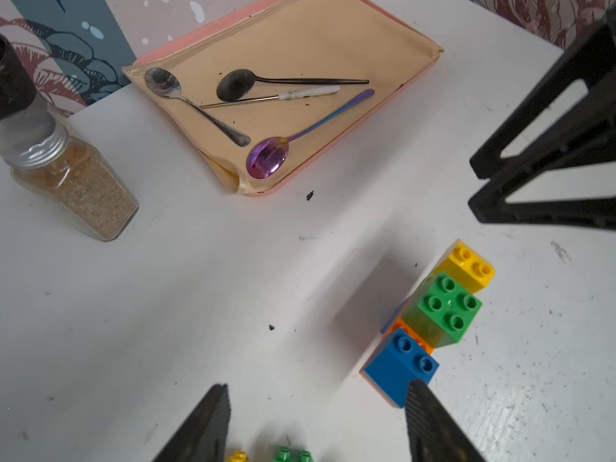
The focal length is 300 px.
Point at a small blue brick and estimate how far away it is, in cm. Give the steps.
Location: (400, 362)
Edge pixels: (379, 389), (419, 346)
Apparent span = √((419 - 379)² + (389 - 346)²) = 59 px
Physical span ≈ 3.7 cm
Distance = focal length · physical span / apparent span = 300 · 3.7 / 59 = 18.8 cm
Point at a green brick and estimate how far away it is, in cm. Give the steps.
Location: (438, 314)
Edge pixels: (421, 336), (460, 286)
Apparent span = √((460 - 421)² + (336 - 286)²) = 63 px
Physical span ≈ 4.2 cm
Distance = focal length · physical span / apparent span = 300 · 4.2 / 63 = 20.0 cm
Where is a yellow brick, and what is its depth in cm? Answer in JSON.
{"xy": [465, 266], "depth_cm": 21.8}
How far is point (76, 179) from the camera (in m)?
0.236
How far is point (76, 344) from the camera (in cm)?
25.8
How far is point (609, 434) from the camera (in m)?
0.255
